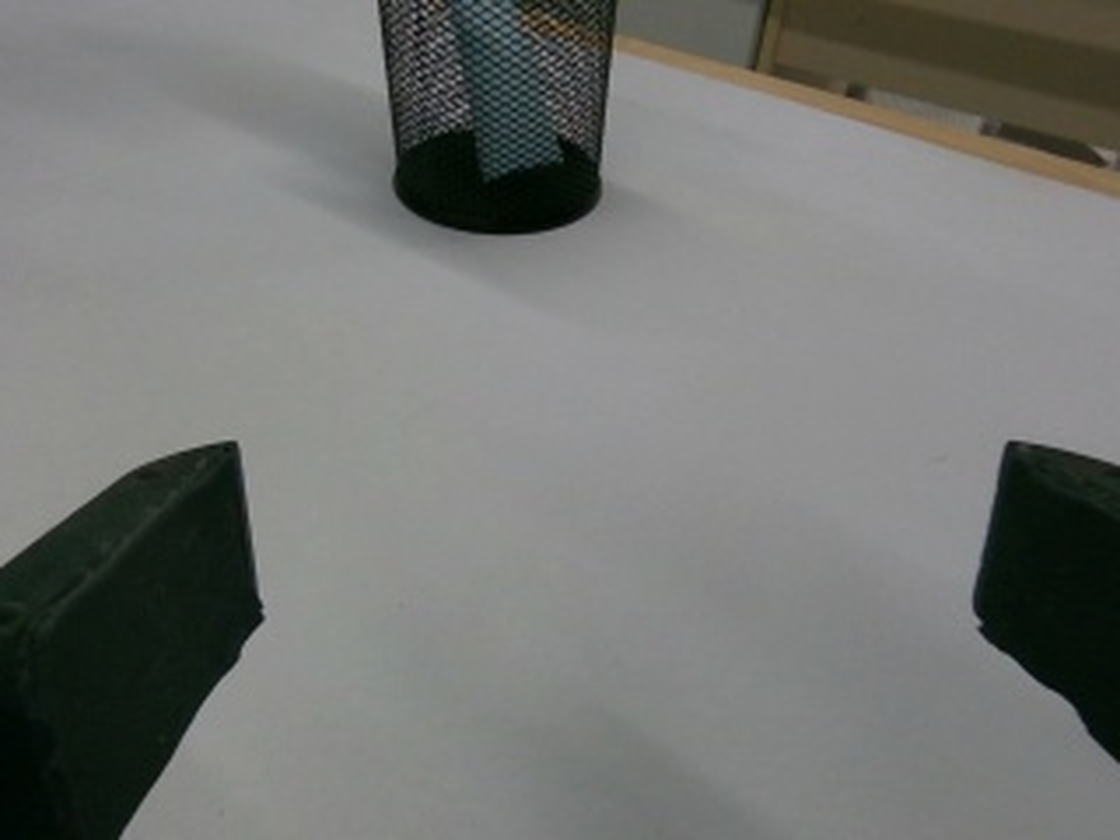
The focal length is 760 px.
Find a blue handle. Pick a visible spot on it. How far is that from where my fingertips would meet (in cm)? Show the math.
Where the fingertips would meet: pixel (604, 477), depth ≈ 11.2 cm
Blue handle: pixel (495, 82), depth ≈ 24.6 cm
Ahead = object depth - fingertip depth = 24.6 - 11.2 = 13.4 cm
Right of the fingertips ≈ -2.4 cm
Down from the fingertips ≈ -11.9 cm
Straight-line distance = √(ahead² + right² + down²) = √(13.4² + (-2.4)² + (-11.9)²) = 18.1 cm
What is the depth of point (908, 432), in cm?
21.4
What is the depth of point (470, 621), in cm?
16.1
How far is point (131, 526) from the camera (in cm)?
6.8
